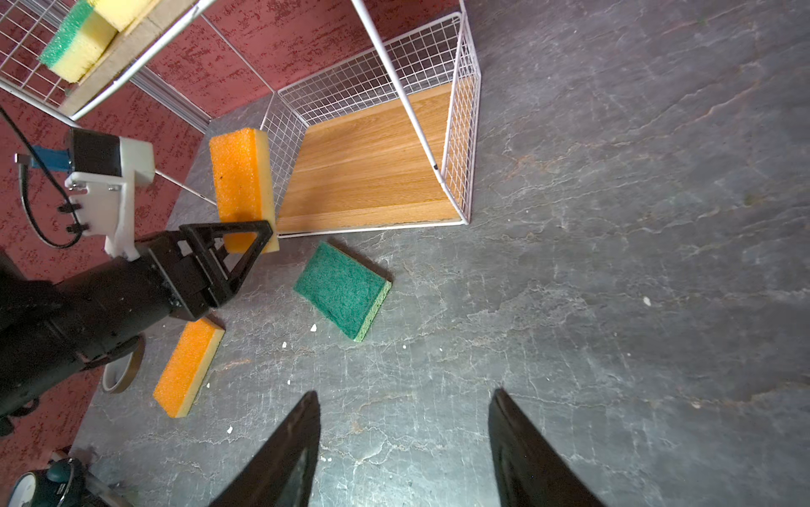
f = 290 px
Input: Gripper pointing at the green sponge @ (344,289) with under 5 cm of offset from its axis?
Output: no
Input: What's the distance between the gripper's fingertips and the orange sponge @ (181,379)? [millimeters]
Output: approx. 449 mm
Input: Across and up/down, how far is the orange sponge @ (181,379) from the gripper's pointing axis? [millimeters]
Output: left: 303 mm, down: 248 mm
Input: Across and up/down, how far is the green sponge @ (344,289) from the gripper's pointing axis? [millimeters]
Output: left: 60 mm, down: 98 mm
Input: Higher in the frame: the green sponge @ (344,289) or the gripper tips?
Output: the green sponge @ (344,289)
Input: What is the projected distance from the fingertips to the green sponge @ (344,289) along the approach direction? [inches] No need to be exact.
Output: approx. 8 in
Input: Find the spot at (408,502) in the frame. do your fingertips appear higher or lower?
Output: higher
